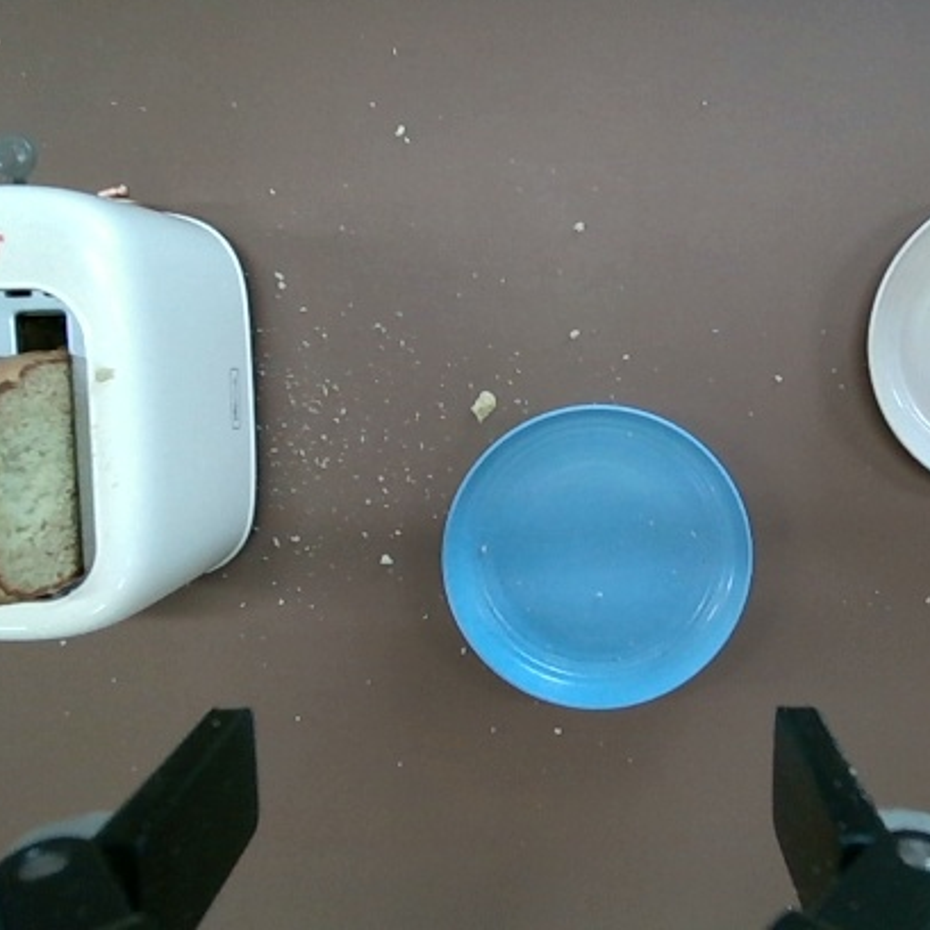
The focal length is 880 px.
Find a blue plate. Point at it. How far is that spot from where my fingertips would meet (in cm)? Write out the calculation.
Where the fingertips would meet: pixel (518, 727), depth ~ 16.4 cm
Blue plate: pixel (599, 542), depth ~ 58.2 cm
Ahead = object depth - fingertip depth = 58.2 - 16.4 = 41.8 cm
Right of the fingertips ~ 2.7 cm
Down from the fingertips ~ 3.5 cm
Straight-line distance = sqrt(ahead**2 + right**2 + down**2) = sqrt(41.8**2 + 2.7**2 + 3.5**2) = 42.0 cm
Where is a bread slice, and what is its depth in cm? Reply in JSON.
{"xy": [7, 503], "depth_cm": 37.5}
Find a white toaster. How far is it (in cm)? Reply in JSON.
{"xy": [7, 269], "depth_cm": 41.2}
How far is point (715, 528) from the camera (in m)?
0.57
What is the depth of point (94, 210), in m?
0.42
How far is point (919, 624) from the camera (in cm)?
59.0
